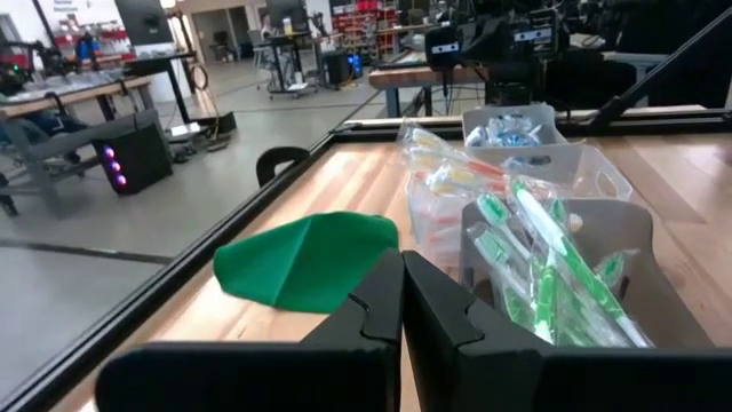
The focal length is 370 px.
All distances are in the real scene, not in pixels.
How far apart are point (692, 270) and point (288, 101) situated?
481.6 centimetres

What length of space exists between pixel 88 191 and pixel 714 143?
378.7 cm

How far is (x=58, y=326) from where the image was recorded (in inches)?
64.93

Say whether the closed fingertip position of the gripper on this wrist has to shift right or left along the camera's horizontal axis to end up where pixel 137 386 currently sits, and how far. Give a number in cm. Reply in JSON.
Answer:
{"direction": "left", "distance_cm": 3.2}

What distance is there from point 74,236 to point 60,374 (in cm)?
268.2

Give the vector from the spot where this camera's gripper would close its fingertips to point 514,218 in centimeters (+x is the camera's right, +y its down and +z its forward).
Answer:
(9.7, -1.3, 16.3)

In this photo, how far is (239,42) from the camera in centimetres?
503.4

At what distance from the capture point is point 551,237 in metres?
0.25

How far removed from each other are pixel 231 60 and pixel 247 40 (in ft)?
1.28

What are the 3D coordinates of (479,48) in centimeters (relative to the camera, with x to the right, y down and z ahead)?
(14.9, -21.6, 49.4)

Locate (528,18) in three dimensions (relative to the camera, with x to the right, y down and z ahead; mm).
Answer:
(213, -254, 489)

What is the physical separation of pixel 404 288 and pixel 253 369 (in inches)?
2.12

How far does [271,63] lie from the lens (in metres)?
4.95

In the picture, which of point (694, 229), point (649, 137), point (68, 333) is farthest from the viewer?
point (68, 333)

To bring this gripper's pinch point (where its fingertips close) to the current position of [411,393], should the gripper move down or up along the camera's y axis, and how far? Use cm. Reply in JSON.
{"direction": "down", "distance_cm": 10.3}

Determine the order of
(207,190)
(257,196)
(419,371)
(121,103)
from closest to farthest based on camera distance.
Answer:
(419,371) < (257,196) < (207,190) < (121,103)

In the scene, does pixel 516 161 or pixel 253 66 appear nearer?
pixel 516 161

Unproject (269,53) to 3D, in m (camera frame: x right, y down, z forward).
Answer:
(-1.342, -2.109, 4.975)

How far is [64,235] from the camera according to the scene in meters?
2.42

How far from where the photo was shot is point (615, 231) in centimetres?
29.4

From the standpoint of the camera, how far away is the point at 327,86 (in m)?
4.90

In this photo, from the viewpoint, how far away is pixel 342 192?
0.53 meters

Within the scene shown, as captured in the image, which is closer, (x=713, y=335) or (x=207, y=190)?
(x=713, y=335)

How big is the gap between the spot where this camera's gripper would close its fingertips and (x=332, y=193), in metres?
0.42

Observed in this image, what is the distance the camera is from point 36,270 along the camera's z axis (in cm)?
208.6

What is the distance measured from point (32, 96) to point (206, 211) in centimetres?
125.3

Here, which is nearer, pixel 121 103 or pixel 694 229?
pixel 694 229
